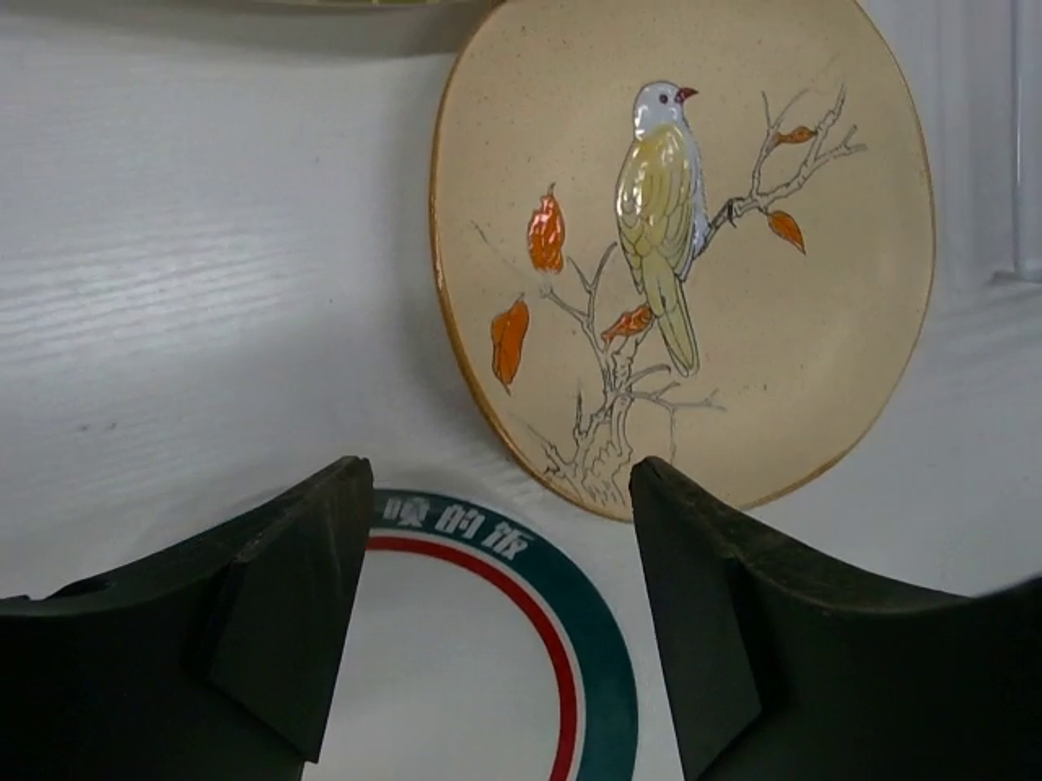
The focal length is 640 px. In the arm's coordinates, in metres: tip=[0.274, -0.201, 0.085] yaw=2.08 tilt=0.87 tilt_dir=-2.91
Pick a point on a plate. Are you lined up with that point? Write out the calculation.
Plate: pixel (681, 191)
Spot straight below the gripper: (443, 435)
Offset right in the image ≈ 0.086 m
Offset up in the image ≈ 0.086 m
Image right, in the arm's axes = (cos(yaw), sin(yaw)) = (cos(2.08), sin(2.08)) = (-0.487, 0.873)
Image up, in the arm's axes = (-sin(yaw), cos(yaw)) = (-0.873, -0.487)
Move = offset right × image right + offset up × image up = 0.086 × (-0.487, 0.873) + 0.086 × (-0.873, -0.487) = (-0.117, 0.033) m
Goal = tip + move = (0.274, -0.201) + (-0.117, 0.033) = (0.157, -0.168) m
Length of the move = √((-0.117)² + 0.033²) = 0.122 m
Lined up (within 0.02 m)? 0.122 ≥ 0.02, so no
